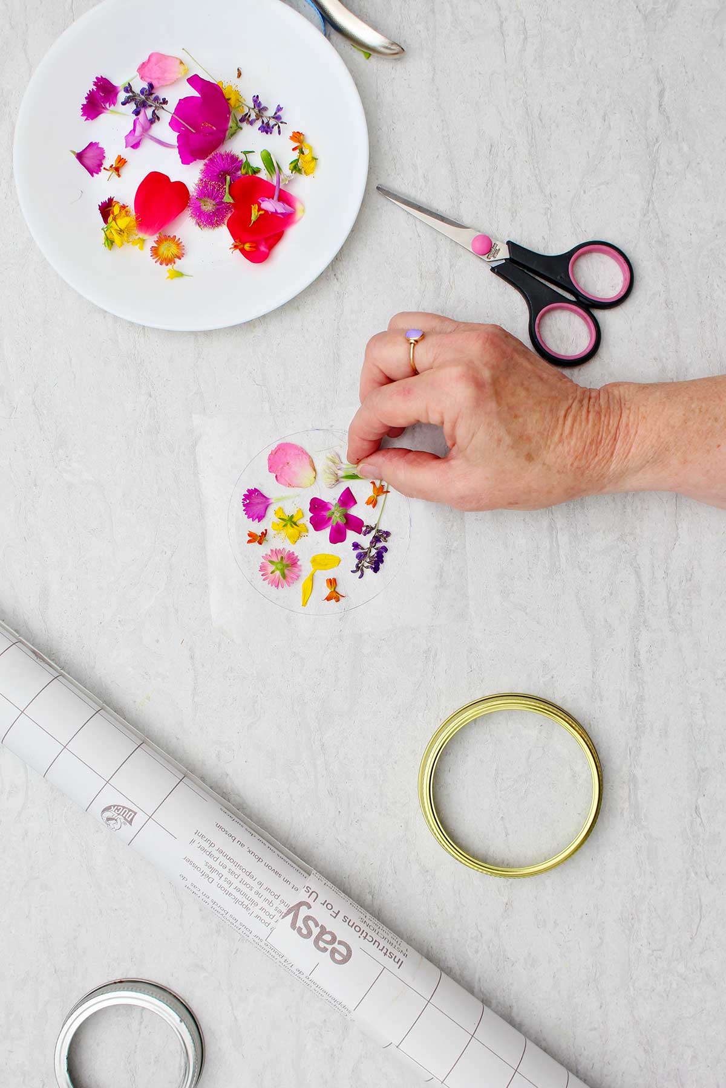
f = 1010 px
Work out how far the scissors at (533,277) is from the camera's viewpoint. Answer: Approximately 513 millimetres.
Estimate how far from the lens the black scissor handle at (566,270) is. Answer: I'd say 511 millimetres.
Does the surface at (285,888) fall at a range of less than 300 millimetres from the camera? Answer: no
